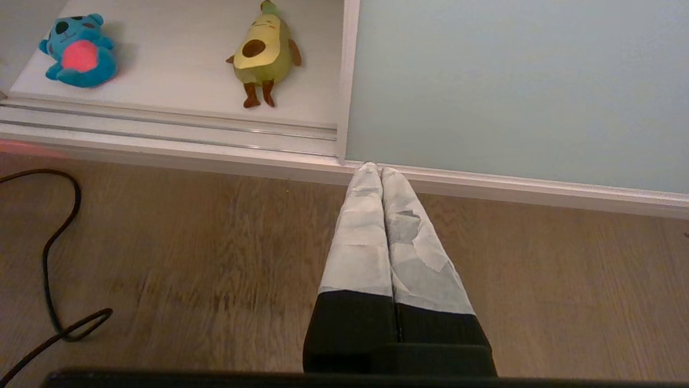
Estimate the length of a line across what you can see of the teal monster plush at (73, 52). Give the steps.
True span ≈ 12.7 cm
Edge pixels: (51, 56), (113, 47)
Span in pixels = √((113 - 51)² + (56 - 47)²) = 63 px
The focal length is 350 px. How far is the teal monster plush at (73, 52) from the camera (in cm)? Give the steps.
Distance from the camera = focal length · true span / span in pixels = 350 · 12.7 / 63 = 70.6 cm
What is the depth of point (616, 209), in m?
0.845
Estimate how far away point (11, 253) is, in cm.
68.8
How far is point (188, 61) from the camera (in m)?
0.819
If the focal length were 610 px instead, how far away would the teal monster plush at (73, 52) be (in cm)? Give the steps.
Distance from the camera = focal length · true span / span in pixels = 610 · 12.7 / 63 = 123.0 cm
